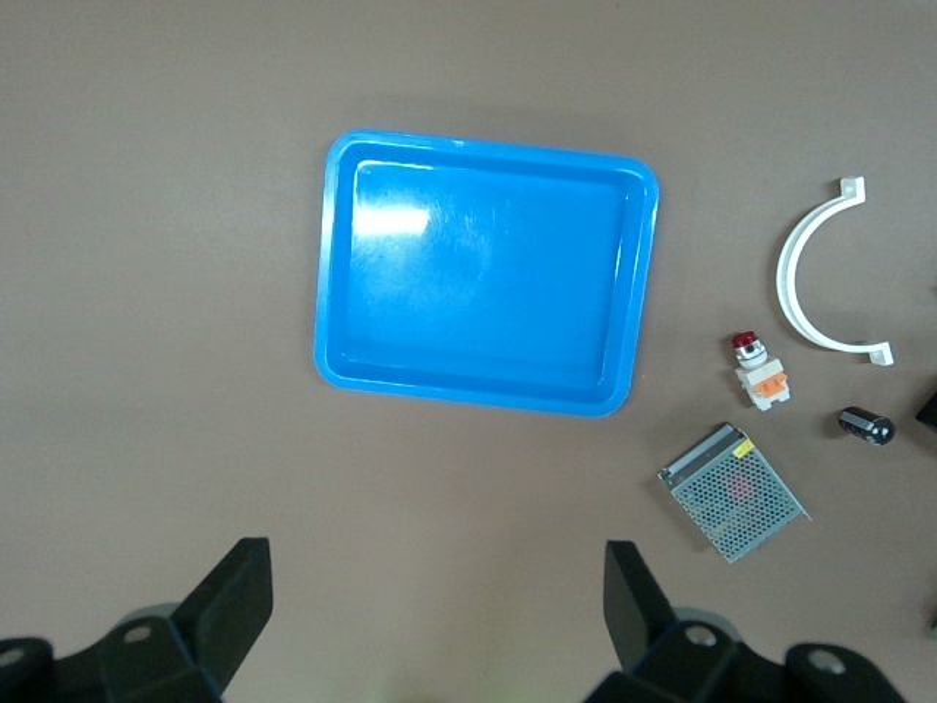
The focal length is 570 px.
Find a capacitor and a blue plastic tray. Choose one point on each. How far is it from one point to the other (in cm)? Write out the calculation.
Capacitor: pixel (870, 425), depth ≈ 57.7 cm
Blue plastic tray: pixel (483, 267), depth ≈ 60.4 cm
Gap in the image plane ≈ 43.0 cm
Depth gap = 60.4 − 57.7 = 2.7 cm
Distance = √(gap in the image plane² + depth gap²) = √(43.0² + 2.7²) = 43.1 cm
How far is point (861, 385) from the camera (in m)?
0.62
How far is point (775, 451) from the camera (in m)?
0.63
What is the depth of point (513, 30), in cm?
56.5
